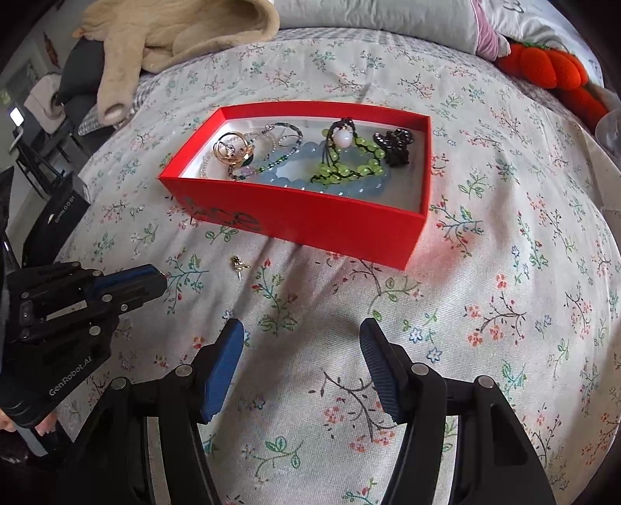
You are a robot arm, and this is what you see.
Question: Under 3 inches from the camera, the spot at (451, 435)?
Answer: No.

Question: Of the spot at (390, 383) and the spot at (280, 318), which is a longer way from the camera? Answer in a sentence.
Answer: From the camera's viewpoint, the farther of the spot at (390, 383) and the spot at (280, 318) is the spot at (280, 318).

Question: Work out how far the spot at (337, 236) is from the camera's viewpoint. Answer in a sentence.
Answer: From the lens, the spot at (337, 236) is about 5.4 inches away.

Question: Need depth of the spot at (406, 316) from the camera. Answer in a sentence.
Answer: In camera coordinates, the spot at (406, 316) has a depth of 5.0 inches.

Question: Any idea how far the spot at (406, 316) is from the spot at (280, 318)? Answer in a sentence.
Answer: From the spot at (406, 316) to the spot at (280, 318) it is 3.0 inches.

Question: How far is the spot at (132, 342) from me, looking through this camera? Answer in a sentence.
Answer: Along the camera's viewing axis, the spot at (132, 342) is 5.7 inches out.

Question: How far does the spot at (182, 322) lie from the point of view of this shot? Answer in a sentence.
Answer: The spot at (182, 322) has a depth from the camera of 6.0 inches.

